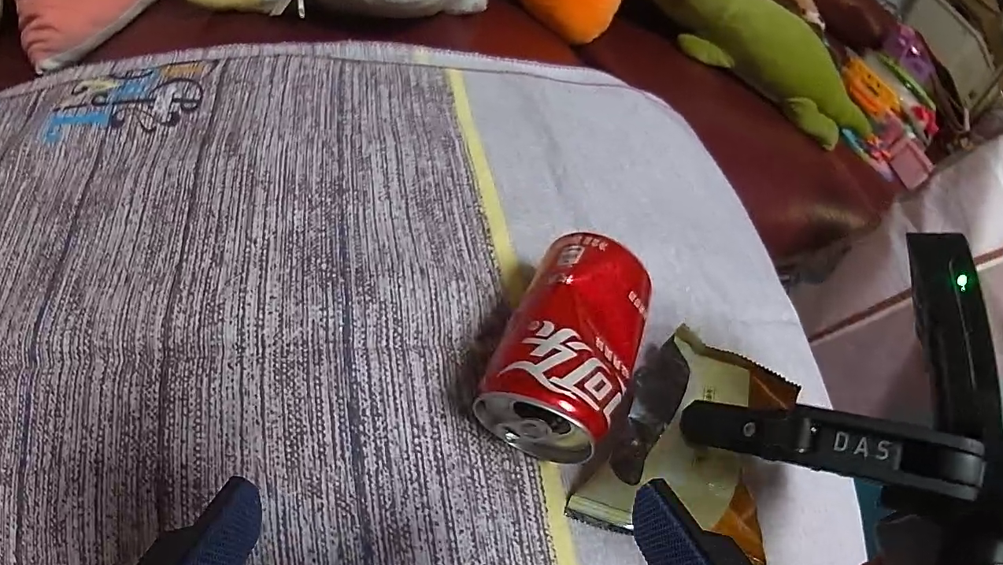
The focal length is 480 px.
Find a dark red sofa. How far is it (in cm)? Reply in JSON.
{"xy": [772, 173], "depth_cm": 55.3}
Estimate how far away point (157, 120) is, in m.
0.25
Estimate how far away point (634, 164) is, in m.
0.33
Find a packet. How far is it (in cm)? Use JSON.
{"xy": [702, 472], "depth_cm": 17.9}
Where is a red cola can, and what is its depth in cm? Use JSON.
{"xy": [564, 354], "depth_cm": 18.0}
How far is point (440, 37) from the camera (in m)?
0.43
